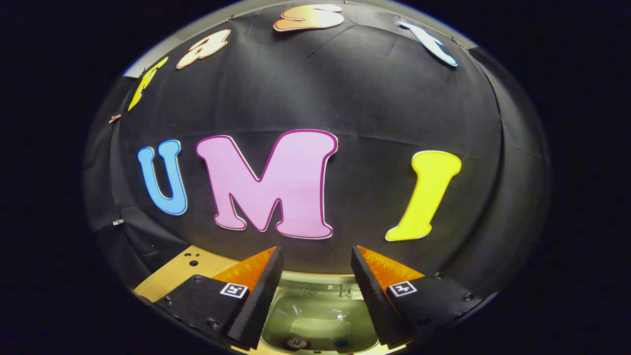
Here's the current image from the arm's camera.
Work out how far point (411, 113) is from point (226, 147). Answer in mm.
~413 mm
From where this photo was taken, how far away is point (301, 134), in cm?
~28.9 cm
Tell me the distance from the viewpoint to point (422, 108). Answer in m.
~0.248 m
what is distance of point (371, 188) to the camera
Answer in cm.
~32.3 cm
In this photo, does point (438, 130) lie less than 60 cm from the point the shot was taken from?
yes
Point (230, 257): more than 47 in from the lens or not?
no
